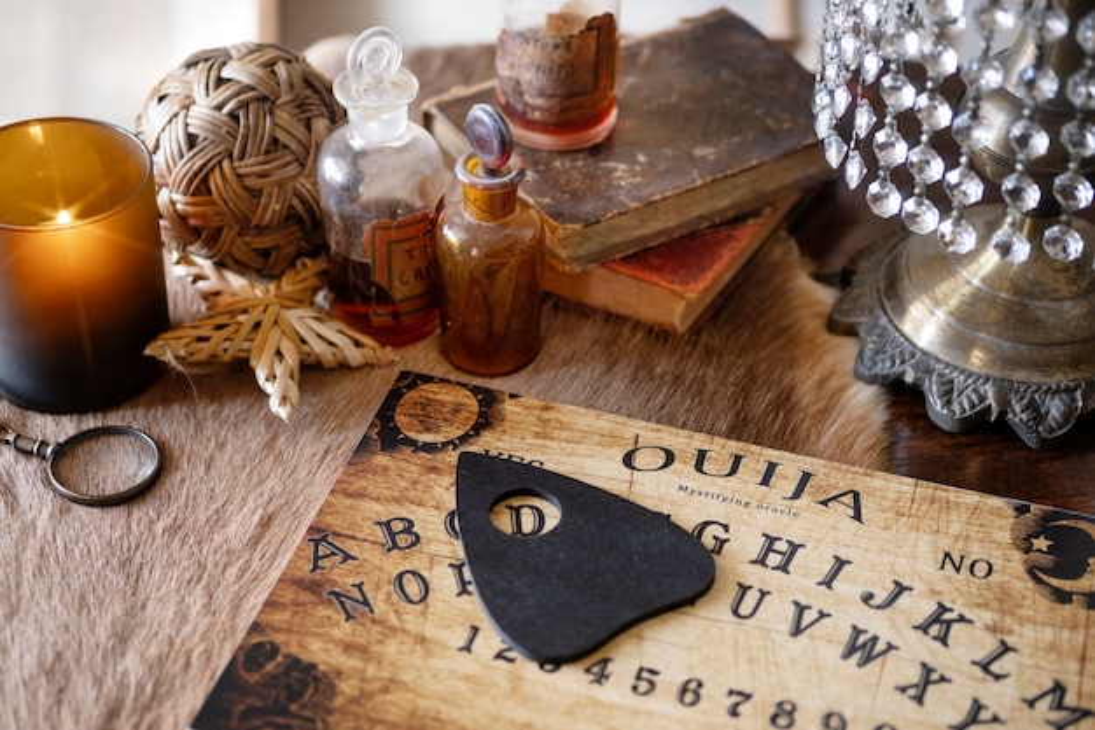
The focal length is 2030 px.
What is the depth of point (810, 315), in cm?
108.3
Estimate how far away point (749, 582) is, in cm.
92.0
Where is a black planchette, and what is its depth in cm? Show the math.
Position in the image: (571, 561)
Edges: (460, 526), (698, 597)
Size in the image = √((698 - 460)² + (597 - 526)²) = 248 px
Actual size ≈ 11.2 cm
Depth = focal length × actual size / size in the image = 2030 × 11.2 / 248 = 91.7 cm
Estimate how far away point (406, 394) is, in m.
1.00
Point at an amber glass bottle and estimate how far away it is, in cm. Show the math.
Position in the image: (490, 259)
Edges: (487, 105), (490, 372)
Size in the image = √((490 - 487)² + (372 - 105)²) = 267 px
Actual size ≈ 13.3 cm
Depth = focal length × actual size / size in the image = 2030 × 13.3 / 267 = 101.1 cm
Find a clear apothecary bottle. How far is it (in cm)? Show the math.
Position in the image: (382, 196)
Edges: (371, 28), (389, 343)
Size in the image = √((389 - 371)² + (343 - 28)²) = 316 px
Actual size ≈ 16.0 cm
Depth = focal length × actual size / size in the image = 2030 × 16.0 / 316 = 102.8 cm
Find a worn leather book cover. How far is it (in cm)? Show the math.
Position in the image: (669, 140)
Edges: (448, 154), (812, 91)
Size in the image = √((812 - 448)² + (154 - 91)²) = 369 px
Actual size ≈ 20.2 cm
Depth = focal length × actual size / size in the image = 2030 × 20.2 / 369 = 111.1 cm
